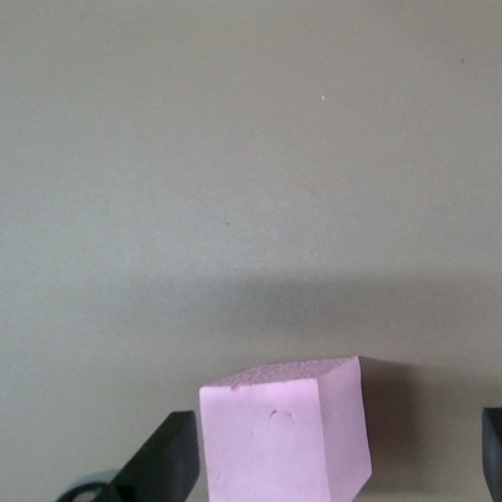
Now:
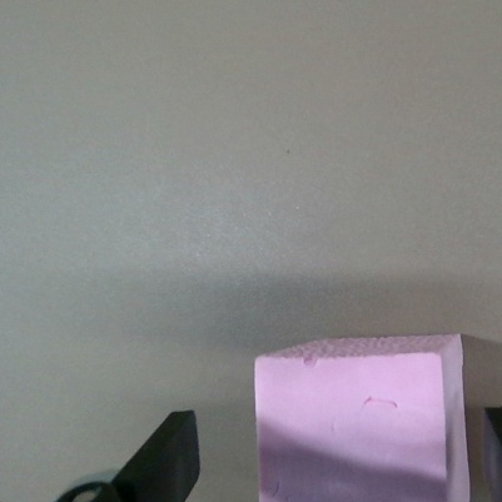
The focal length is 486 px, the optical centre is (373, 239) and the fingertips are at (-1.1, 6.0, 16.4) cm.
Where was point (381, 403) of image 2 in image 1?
[282, 414]
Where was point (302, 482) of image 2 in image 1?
[234, 471]
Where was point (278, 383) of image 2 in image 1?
[215, 404]
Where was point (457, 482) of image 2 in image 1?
[346, 469]
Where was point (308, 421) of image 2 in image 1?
[236, 428]
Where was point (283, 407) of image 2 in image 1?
[219, 419]
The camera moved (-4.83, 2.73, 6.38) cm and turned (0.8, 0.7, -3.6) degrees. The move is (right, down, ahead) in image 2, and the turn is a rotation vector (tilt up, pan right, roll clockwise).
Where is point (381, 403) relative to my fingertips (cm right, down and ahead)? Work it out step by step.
Same point in image 1: (282, 414)
Lens distortion: small
Without the rotation = (282, 414) rotated by (-0.8, -0.7, 3.6) degrees = (264, 416)
Parallax in x = 264 − 381 = -117 px
Pixels from centre = 264 − 373 = -109 px
Depth = (focal length × move right − pixels from centre × move ahead) ÷ parallax = (486 × (-4.83) − (-109) × 6.38) ÷ (-117) = (-2347.38 − (-695.42)) ÷ (-117) = -1651.96 ÷ (-117) = 14.1 cm
Right of the camera = (x − centre x) × depth ÷ focal length = (381 − 373) × 14.1 ÷ 486 = 0.2 cm
Down from the camera = (y − centre y) × depth ÷ focal length = (403 − 239) × 14.1 ÷ 486 = 4.8 cm
Offset = (right, down, depth) − fingertips = (0.2, 4.8, 14.1) − (-1.1, 6.0, 16.4) = (1.3, -1.2, -2.3) cm
Would the fingertips close on that exact spot? maybe
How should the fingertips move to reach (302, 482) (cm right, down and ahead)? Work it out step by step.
Same point in image 1: (234, 471)
Lens distortion: small
Without the rotation = (234, 471) rotated by (-0.8, -0.7, 3.6) degrees = (212, 471)
Parallax in x = 212 − 302 = -90 px
Pixels from centre = 212 − 373 = -161 px
Depth = (focal length × move right − pixels from centre × move ahead) ÷ parallax = (486 × (-4.83) − (-161) × 6.38) ÷ (-90) = (-2347.38 − (-1027.18)) ÷ (-90) = -1320.2 ÷ (-90) = 14.7 cm
Right of the camera = (x − centre x) × depth ÷ focal length = (302 − 373) × 14.7 ÷ 486 = -2.1 cm
Down from the camera = (y − centre y) × depth ÷ focal length = (482 − 239) × 14.7 ÷ 486 = 7.3 cm
Offset = (right, down, depth) − fingertips = (-2.1, 7.3, 14.7) − (-1.1, 6.0, 16.4) = (-1.0, 1.3, -1.7) cm
Would the fingertips close on that exact spot? maybe
